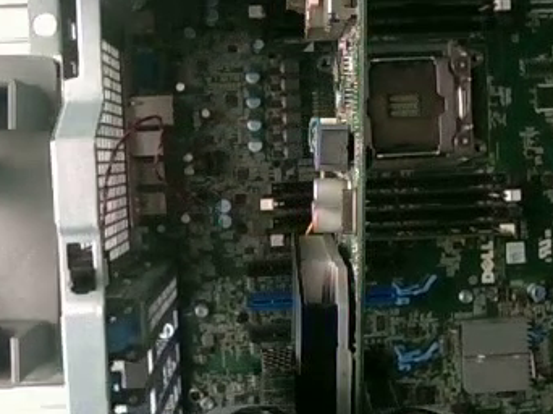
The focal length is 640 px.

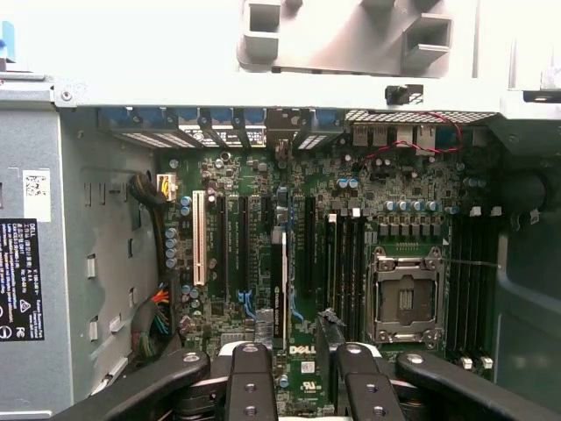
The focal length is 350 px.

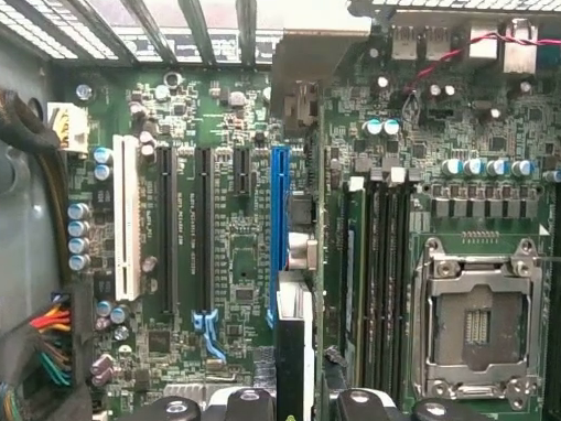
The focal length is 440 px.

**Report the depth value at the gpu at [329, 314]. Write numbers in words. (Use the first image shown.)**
Thirteen centimetres

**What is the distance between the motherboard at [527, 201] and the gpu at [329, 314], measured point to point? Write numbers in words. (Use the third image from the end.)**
Thirty centimetres

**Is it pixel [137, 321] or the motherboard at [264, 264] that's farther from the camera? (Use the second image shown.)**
The motherboard at [264, 264]

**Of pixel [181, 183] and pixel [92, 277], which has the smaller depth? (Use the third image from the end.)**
Pixel [92, 277]

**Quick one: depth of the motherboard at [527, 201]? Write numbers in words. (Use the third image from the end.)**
Thirty-nine centimetres

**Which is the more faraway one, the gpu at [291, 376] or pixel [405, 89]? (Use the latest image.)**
Pixel [405, 89]

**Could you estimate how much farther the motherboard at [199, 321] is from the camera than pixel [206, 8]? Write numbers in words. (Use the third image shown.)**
Six centimetres

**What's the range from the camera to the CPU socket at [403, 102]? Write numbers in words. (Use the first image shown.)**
Thirty-nine centimetres

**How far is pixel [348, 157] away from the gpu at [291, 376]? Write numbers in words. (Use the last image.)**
Fifteen centimetres

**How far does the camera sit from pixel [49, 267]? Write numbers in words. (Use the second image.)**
Eighteen centimetres

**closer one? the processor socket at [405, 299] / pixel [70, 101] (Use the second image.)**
Pixel [70, 101]

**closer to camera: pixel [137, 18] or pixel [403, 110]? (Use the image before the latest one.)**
Pixel [403, 110]

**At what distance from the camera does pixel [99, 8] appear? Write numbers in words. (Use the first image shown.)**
Twenty-five centimetres

